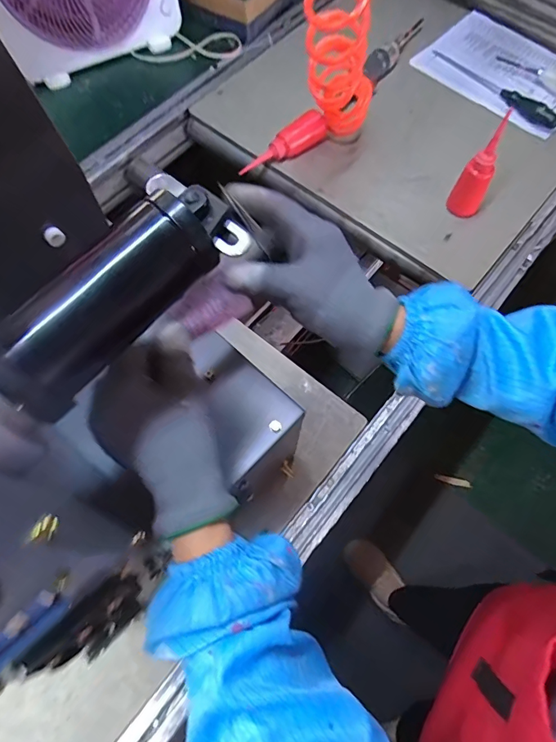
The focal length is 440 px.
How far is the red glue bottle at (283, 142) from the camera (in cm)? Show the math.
Edge pixels: (240, 175), (324, 118)
Actual span ≈ 17.5 cm
Apparent span = √((324 − 240)² + (175 − 118)²) = 102 px
Distance from the camera = focal length × actual span / apparent span = 440 × 17.5 / 102 = 75.5 cm
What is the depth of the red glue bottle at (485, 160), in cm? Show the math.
Edge pixels: (511, 108), (456, 217)
Actual span ≈ 18.2 cm
Apparent span = √((511 − 456)² + (217 − 108)²) = 122 px
Distance from the camera = focal length × actual span / apparent span = 440 × 18.2 / 122 = 65.6 cm
